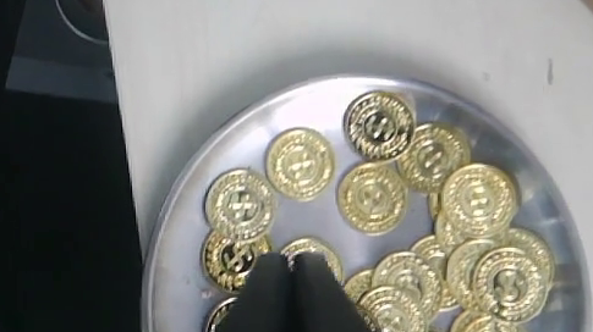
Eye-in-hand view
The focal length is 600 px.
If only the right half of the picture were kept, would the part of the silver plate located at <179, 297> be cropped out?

yes

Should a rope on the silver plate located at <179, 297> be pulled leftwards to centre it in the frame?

no

